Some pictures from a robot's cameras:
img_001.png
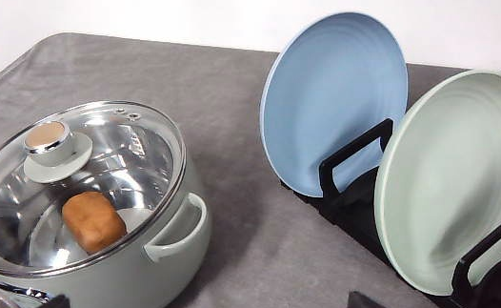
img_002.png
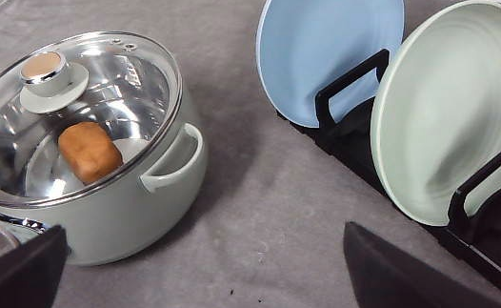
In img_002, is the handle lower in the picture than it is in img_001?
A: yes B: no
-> B
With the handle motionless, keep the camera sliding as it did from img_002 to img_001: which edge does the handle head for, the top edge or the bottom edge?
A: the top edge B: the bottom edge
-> B
